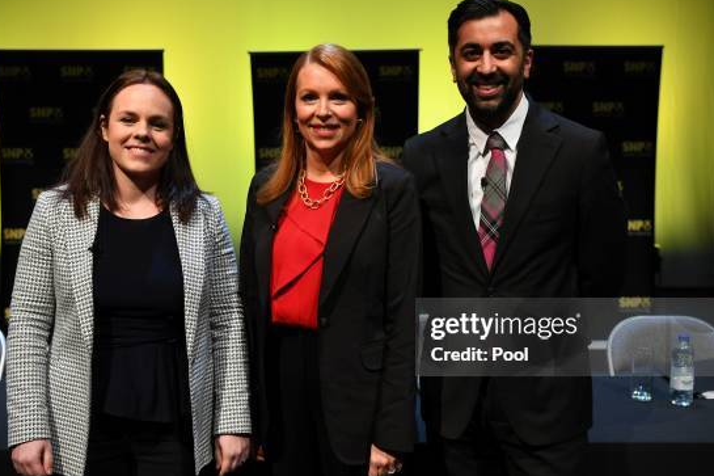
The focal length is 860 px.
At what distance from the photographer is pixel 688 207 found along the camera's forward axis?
7.13 meters

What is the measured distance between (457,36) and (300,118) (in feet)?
1.36

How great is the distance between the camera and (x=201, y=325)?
1.90m

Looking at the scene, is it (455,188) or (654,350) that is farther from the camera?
(654,350)

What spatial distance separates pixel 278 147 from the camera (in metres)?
6.37

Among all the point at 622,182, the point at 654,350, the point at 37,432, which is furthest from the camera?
the point at 622,182

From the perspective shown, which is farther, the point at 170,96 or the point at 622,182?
the point at 622,182

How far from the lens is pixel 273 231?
6.40 feet

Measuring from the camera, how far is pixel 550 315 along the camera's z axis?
77.5 inches

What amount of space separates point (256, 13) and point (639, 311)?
3725mm

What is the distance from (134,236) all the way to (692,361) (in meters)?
1.89

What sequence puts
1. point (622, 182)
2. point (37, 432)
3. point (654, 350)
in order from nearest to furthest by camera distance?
1. point (37, 432)
2. point (654, 350)
3. point (622, 182)

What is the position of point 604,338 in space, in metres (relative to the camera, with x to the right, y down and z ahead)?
(1.92, 0.78, 6.66)

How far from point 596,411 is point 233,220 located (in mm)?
4706

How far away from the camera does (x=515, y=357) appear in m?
2.02

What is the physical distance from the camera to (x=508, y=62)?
1.95 m

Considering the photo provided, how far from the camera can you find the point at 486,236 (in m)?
1.96

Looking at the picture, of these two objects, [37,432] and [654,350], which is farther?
[654,350]

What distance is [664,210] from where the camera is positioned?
712 centimetres

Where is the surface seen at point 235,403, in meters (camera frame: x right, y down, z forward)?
(-0.28, 0.38, 1.96)

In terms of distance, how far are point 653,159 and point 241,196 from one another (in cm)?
320

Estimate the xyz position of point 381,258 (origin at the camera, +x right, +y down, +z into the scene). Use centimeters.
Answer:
(6, 5, 190)

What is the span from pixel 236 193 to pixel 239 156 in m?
0.30
